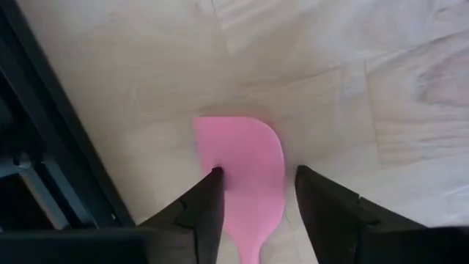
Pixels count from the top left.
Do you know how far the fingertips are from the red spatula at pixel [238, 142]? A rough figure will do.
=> Something like 0.02 m.
